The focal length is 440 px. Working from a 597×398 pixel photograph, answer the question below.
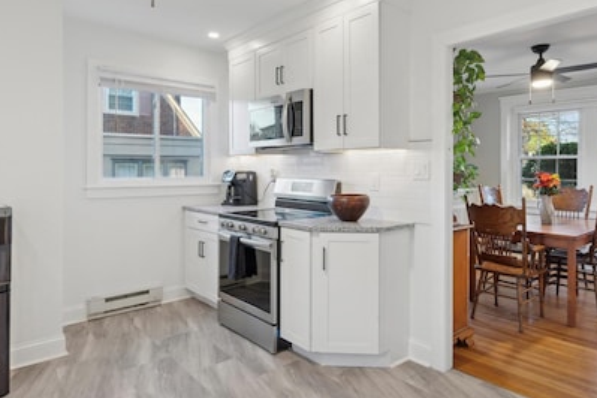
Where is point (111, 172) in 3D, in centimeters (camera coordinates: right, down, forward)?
(-170, -25, 403)

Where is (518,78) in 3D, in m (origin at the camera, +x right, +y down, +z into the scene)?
(2.84, -1.56, 5.51)

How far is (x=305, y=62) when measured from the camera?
3.35m

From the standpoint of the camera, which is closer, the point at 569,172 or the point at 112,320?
the point at 112,320

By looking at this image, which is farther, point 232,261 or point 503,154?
point 503,154

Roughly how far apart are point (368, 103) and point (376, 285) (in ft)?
3.86

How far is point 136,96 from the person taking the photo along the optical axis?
414 cm

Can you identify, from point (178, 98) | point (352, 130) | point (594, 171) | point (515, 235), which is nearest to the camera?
point (352, 130)

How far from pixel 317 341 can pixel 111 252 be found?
2.12 meters

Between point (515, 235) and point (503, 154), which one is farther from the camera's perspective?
point (503, 154)

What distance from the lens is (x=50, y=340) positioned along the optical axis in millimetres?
3091

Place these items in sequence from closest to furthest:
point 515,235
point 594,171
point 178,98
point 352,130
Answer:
point 352,130, point 515,235, point 178,98, point 594,171

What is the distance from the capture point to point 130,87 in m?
4.04

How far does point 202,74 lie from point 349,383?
324 centimetres

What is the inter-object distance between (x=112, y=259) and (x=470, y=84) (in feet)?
11.1

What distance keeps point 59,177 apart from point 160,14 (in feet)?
5.00

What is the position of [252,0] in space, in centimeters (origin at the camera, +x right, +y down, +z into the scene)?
(-35, -149, 319)

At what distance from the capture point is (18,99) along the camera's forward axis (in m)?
2.89

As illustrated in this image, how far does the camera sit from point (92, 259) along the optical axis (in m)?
3.87

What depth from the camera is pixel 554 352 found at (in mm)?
3147

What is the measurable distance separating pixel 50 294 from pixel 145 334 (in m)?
0.77

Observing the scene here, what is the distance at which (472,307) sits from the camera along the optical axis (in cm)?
409

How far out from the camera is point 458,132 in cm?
304
